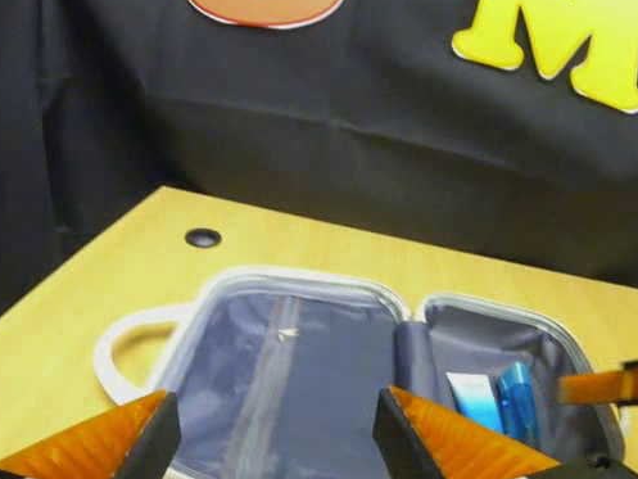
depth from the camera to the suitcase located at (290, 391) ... 30 centimetres
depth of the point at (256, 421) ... 26 centimetres
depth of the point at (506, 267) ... 63 centimetres
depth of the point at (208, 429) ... 25 centimetres
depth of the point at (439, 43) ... 49 centimetres
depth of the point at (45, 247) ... 62 centimetres
